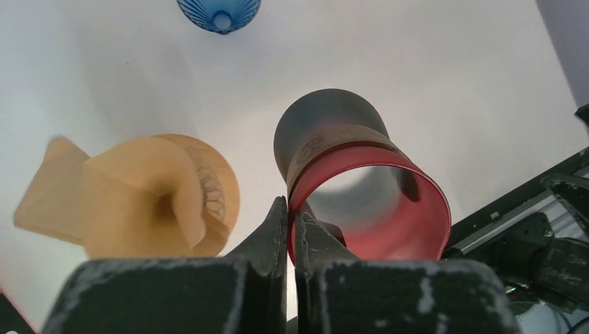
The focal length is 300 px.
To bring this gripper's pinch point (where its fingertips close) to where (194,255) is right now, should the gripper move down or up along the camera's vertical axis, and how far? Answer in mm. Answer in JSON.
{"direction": "down", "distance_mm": 40}

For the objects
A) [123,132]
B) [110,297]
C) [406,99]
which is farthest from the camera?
[406,99]

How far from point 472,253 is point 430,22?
376 mm

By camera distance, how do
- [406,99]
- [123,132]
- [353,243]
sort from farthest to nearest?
[406,99] > [123,132] > [353,243]

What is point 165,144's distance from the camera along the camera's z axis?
0.675ft

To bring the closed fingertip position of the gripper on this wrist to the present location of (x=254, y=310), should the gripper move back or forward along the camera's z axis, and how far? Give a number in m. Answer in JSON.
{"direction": "back", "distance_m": 0.107}

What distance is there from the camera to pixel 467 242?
0.479 metres

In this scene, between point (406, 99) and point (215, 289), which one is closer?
point (215, 289)

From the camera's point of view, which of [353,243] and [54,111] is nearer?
[353,243]

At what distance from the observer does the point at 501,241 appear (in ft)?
1.542

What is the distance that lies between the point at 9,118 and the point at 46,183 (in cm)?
8.9

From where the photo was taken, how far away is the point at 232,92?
41.5 centimetres

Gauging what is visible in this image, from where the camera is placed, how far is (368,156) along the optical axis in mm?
132

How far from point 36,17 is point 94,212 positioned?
0.335 m

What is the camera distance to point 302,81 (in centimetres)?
43.4

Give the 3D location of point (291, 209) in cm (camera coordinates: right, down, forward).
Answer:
(-0.2, 1.7, 12.6)

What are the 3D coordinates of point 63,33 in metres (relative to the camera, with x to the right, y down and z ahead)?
(-0.294, -0.170, 0.374)

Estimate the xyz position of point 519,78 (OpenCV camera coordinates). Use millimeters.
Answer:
(384, -153, 506)

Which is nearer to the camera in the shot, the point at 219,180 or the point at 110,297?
the point at 110,297

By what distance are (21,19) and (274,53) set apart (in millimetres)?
314

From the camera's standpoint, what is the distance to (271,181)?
42.2 centimetres

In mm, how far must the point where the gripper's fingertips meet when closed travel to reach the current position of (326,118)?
66

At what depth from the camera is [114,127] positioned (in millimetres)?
384

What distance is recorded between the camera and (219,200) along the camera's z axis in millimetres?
222

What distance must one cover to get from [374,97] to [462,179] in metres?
0.200

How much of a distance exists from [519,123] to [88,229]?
2.019 feet

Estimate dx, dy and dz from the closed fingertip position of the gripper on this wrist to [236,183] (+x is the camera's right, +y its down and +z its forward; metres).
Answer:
(-0.053, -0.004, 0.127)
